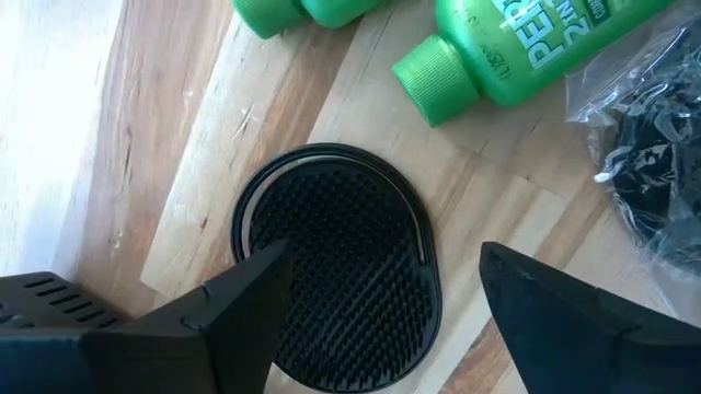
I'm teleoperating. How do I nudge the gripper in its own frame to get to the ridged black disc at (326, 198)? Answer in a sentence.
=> It needs 20 millimetres left, 10 millimetres up and 29 millimetres forward.
